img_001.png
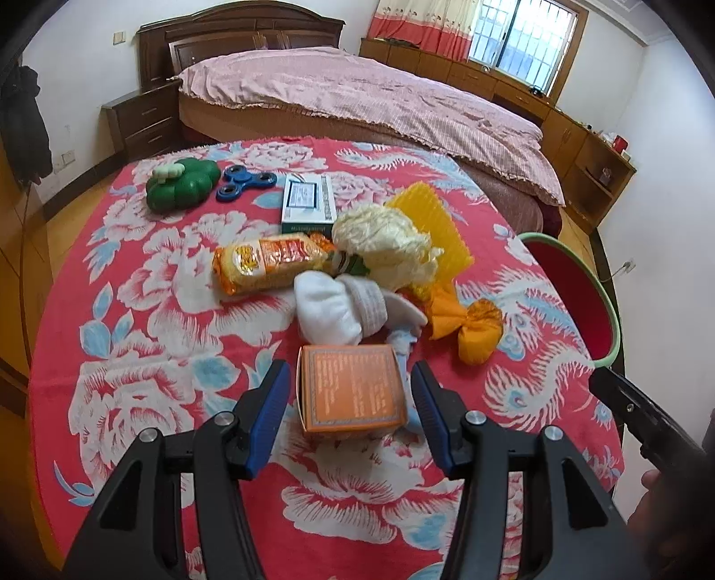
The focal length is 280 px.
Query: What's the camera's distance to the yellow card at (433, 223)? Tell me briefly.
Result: 7.8 in.
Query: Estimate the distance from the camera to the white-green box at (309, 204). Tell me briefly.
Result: 9.5 in or so.
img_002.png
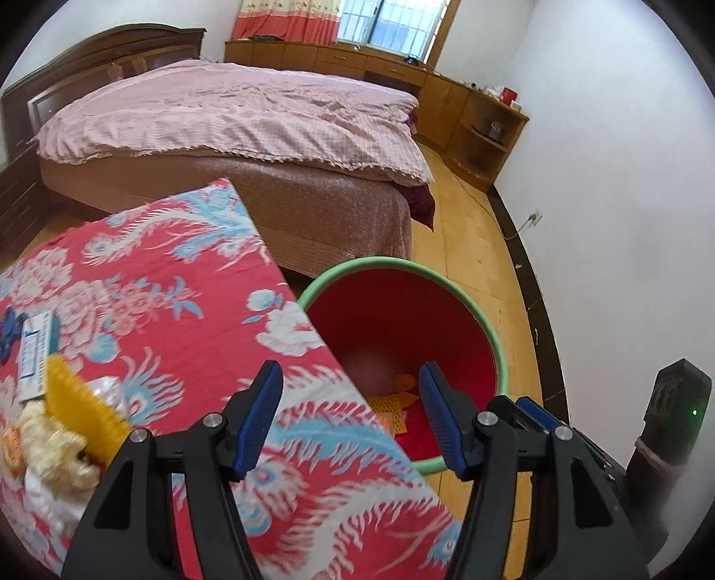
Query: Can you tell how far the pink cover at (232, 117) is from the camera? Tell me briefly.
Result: Maybe 24.2 in.
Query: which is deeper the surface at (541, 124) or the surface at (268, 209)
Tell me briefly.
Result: I'd go with the surface at (541, 124).
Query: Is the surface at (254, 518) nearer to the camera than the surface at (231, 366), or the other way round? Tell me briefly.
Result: That would be the surface at (254, 518).
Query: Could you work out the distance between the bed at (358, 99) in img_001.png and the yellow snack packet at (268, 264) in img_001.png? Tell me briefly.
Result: roughly 36.0 in
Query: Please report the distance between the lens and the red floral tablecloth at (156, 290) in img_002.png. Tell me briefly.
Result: 8.2 in.
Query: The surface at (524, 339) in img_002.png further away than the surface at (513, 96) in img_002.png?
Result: no
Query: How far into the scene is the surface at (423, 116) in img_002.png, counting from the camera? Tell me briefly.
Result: Roughly 89.0 in from the viewpoint.
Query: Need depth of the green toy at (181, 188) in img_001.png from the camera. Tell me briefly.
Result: Around 9.0 in.
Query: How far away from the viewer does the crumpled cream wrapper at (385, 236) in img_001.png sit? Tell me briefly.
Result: The depth is 6.4 in.
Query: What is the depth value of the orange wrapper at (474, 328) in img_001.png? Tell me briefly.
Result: I'd estimate 7.4 in.
